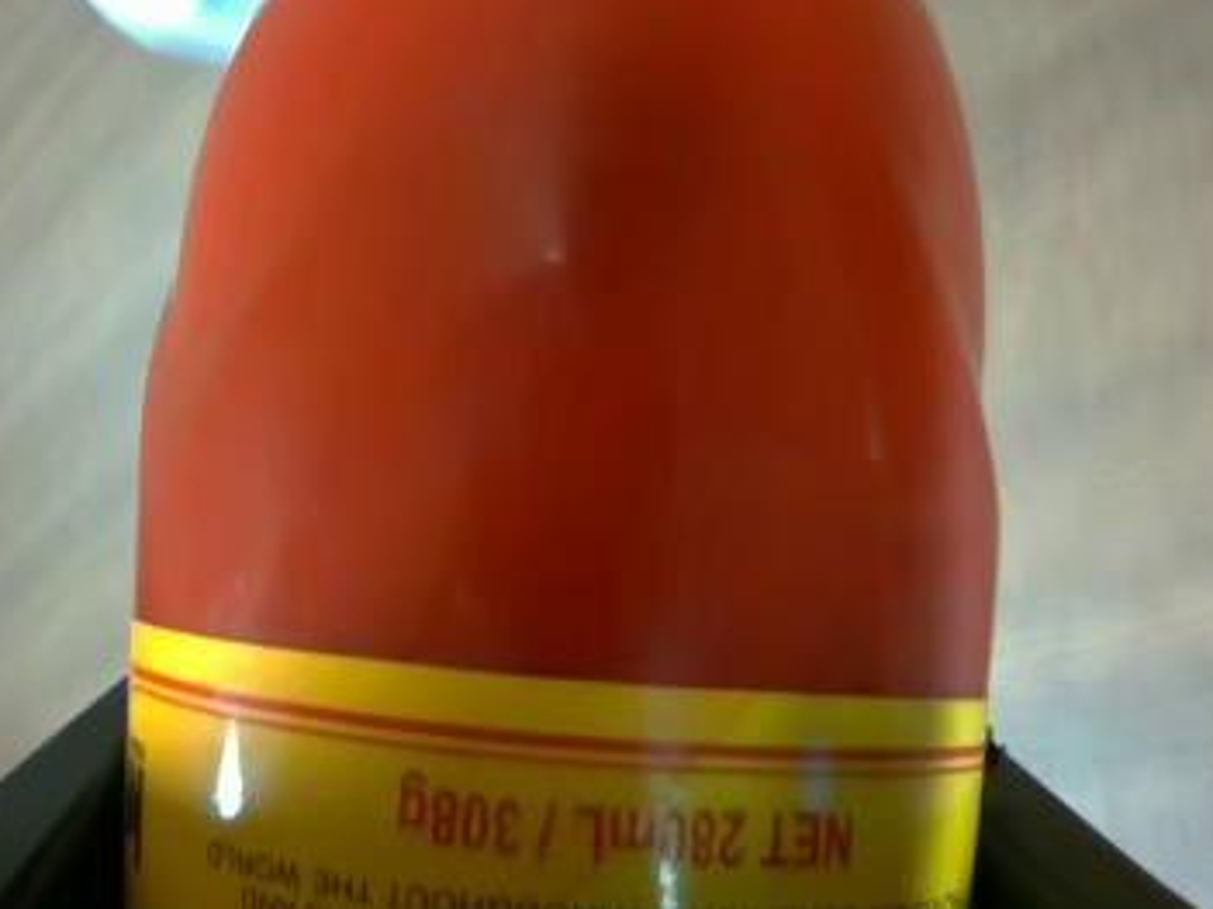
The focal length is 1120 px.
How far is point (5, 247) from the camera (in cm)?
42.4
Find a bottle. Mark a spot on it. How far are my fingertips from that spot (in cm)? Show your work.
Where the fingertips would meet: pixel (525, 716), depth ≈ 9.5 cm
Bottle: pixel (575, 527), depth ≈ 6.1 cm
Ahead = object depth - fingertip depth = 6.1 - 9.5 = -3.4 cm
Right of the fingertips ≈ 0.3 cm
Down from the fingertips ≈ -2.3 cm
Straight-line distance = sqrt(ahead^2 + right^2 + down^2) = sqrt((-3.4)^2 + 0.3^2 + (-2.3)^2) = 4.1 cm
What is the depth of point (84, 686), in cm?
43.8
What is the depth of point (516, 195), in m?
0.066
